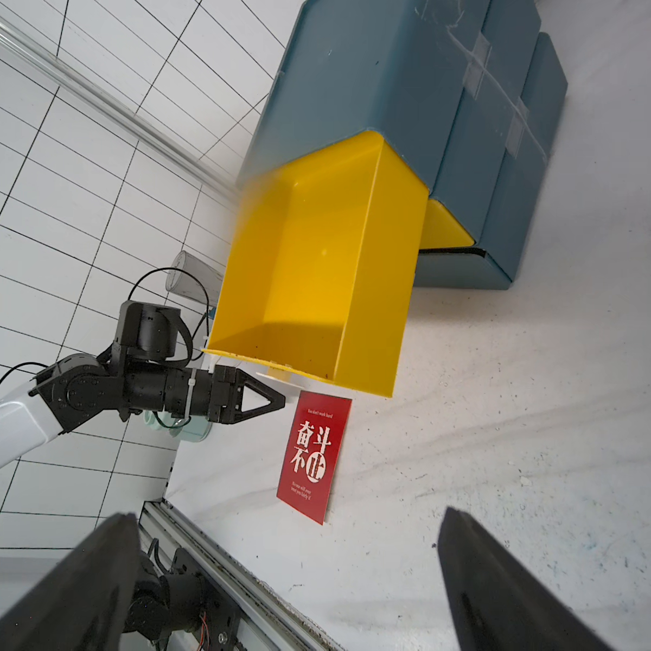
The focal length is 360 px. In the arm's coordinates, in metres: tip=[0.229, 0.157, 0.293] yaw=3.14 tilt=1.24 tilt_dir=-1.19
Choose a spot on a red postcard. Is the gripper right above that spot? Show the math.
Red postcard: pixel (319, 423)
Going straight down, the gripper lands at: (583, 577)
Error right in the picture ~ -0.235 m
Error up in the picture ~ 0.167 m
Picture right, in the arm's axes = (cos(yaw), sin(yaw)) = (cos(3.14), sin(3.14)) = (-1.000, 0.002)
Picture up, in the arm's axes = (-sin(yaw), cos(yaw)) = (-0.002, -1.000)
Move = error right * picture right + error up * picture up = -0.235 * (-1.000, 0.002) + 0.167 * (-0.002, -1.000) = (0.235, -0.167) m
New position = tip + move = (0.229, 0.157) + (0.235, -0.167) = (0.464, -0.010) m
Distance to move = sqrt(0.235**2 + (-0.167)**2) = 0.288 m
Lined up (within 0.02 m)? 0.288 >= 0.02, so no
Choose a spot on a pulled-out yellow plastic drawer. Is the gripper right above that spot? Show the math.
Pulled-out yellow plastic drawer: pixel (316, 294)
Going straight down, the gripper lands at: (583, 577)
Error right in the picture ~ -0.096 m
Error up in the picture ~ 0.204 m
Picture right, in the arm's axes = (cos(yaw), sin(yaw)) = (cos(3.14), sin(3.14)) = (-1.000, 0.002)
Picture up, in the arm's axes = (-sin(yaw), cos(yaw)) = (-0.002, -1.000)
Move = error right * picture right + error up * picture up = -0.096 * (-1.000, 0.002) + 0.204 * (-0.002, -1.000) = (0.096, -0.204) m
New position = tip + move = (0.229, 0.157) + (0.096, -0.204) = (0.325, -0.047) m
Distance to move = sqrt(0.096**2 + (-0.204)**2) = 0.225 m
Lined up (within 0.02 m)? 0.225 >= 0.02, so no
